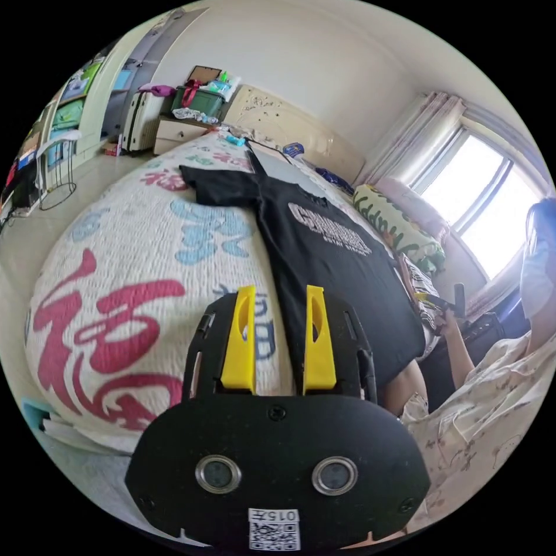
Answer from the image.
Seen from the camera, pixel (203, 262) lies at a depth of 276 millimeters.
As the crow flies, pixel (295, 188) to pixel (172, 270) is 805 millimeters.
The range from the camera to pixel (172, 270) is 228 millimeters.
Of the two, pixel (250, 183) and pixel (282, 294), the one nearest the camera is pixel (282, 294).
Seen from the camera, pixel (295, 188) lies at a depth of 823 millimeters.
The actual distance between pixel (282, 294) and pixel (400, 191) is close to 2181 millimeters.
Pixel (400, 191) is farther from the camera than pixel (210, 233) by 1160 millimeters.
